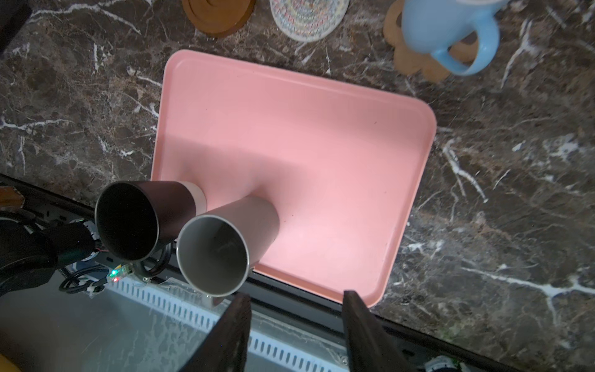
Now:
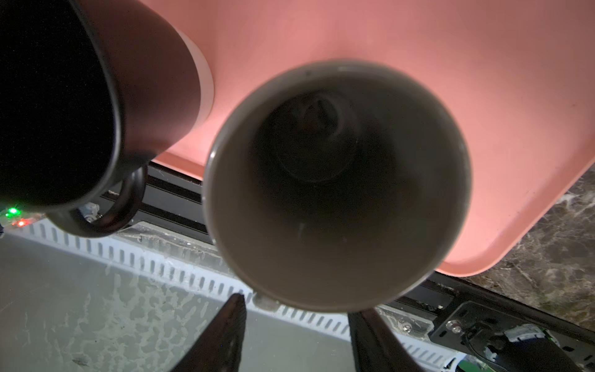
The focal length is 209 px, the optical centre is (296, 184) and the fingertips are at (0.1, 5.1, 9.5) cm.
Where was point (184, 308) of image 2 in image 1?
[191, 342]
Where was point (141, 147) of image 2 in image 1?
[170, 234]
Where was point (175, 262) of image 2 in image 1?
[187, 304]
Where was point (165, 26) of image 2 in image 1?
[178, 185]
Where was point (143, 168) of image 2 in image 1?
[171, 244]
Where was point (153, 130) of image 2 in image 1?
[175, 226]
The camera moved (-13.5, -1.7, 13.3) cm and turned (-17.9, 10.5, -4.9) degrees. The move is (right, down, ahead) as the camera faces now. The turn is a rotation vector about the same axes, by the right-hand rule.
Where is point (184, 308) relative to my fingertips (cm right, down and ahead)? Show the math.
Same point in image 1: (191, 342)
Lens distortion: small, but non-square pixels can throw off triangulation
Estimated depth: about 24.7 cm
Right of the camera: about -13.3 cm
Down from the camera: about 13.7 cm
From the fingertips = (right, down, depth) - fingertips = (-13.3, 13.7, 24.7) - (0.1, 5.1, 9.5) = (-13.4, 8.6, 15.2) cm
Between the fingers? no
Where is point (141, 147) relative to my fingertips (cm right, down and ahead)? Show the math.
Same point in image 1: (170, 234)
Lens distortion: small, but non-square pixels can throw off triangulation
Estimated depth: about 8.4 cm
Right of the camera = (x - centre x) * depth / focal length = (141 - 296) * 8.4 / 209 = -6.2 cm
Down from the camera = (y - centre y) * depth / focal length = (147 - 184) * 8.4 / 209 = -1.5 cm
From the fingertips = (right, down, depth) - fingertips = (-6.2, -1.5, 8.4) - (0.1, 5.1, 9.5) = (-6.3, -6.6, -1.1) cm
Between the fingers? no
